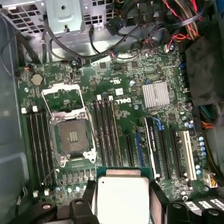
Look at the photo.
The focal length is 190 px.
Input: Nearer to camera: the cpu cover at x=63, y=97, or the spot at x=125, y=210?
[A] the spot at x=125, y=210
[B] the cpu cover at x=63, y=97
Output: A
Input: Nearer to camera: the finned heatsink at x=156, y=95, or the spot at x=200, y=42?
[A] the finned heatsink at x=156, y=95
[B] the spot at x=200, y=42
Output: B
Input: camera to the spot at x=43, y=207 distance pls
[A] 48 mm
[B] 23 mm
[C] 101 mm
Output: C
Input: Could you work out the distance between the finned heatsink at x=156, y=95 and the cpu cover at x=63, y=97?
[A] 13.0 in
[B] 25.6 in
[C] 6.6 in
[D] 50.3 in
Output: C
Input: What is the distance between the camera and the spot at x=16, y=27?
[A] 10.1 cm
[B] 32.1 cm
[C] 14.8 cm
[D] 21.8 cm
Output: B
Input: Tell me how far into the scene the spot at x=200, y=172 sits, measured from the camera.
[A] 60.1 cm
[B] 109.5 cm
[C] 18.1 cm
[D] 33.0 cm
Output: D
